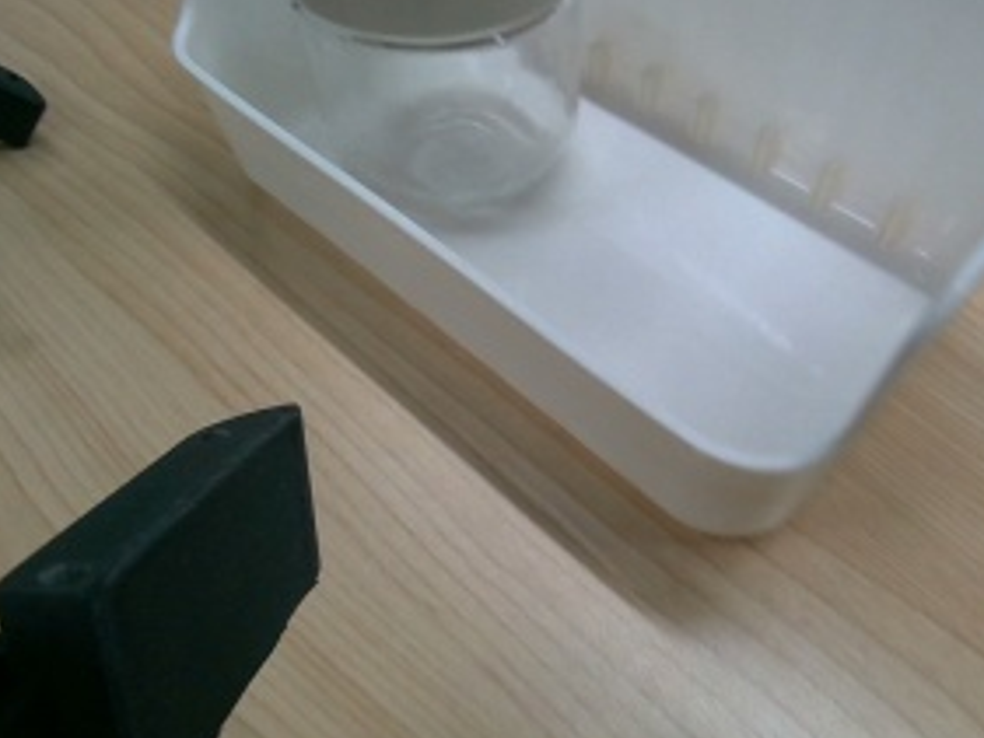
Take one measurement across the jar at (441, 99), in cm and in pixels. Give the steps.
Physical size ≈ 7.5 cm
Opposite edges: (316, 99), (576, 99)
Apparent size = 576 − 316 = 260 px
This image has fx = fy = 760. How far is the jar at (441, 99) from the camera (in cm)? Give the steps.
Distance from the camera = focal length × physical size / apparent size = 760 × 7.5 / 260 = 21.9 cm
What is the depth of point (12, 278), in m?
0.23
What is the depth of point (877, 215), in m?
0.24
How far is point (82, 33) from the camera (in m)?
0.31
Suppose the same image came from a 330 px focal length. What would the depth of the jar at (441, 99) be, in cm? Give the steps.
Distance from the camera = focal length × physical size / apparent size = 330 × 7.5 / 260 = 9.5 cm
